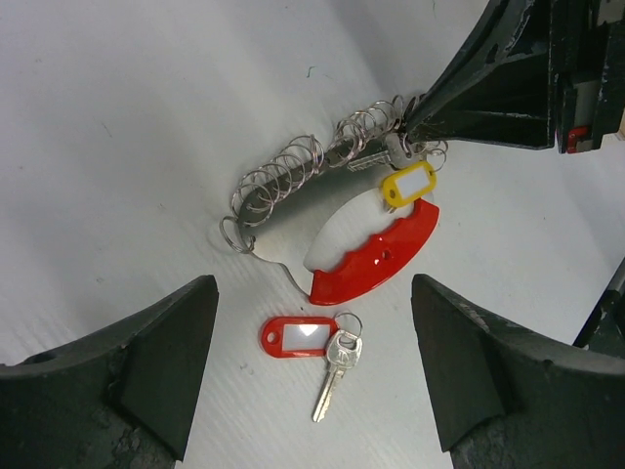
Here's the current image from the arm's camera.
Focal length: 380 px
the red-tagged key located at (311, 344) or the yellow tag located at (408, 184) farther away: yellow tag
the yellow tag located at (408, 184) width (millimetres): 22
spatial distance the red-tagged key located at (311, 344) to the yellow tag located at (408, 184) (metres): 0.122
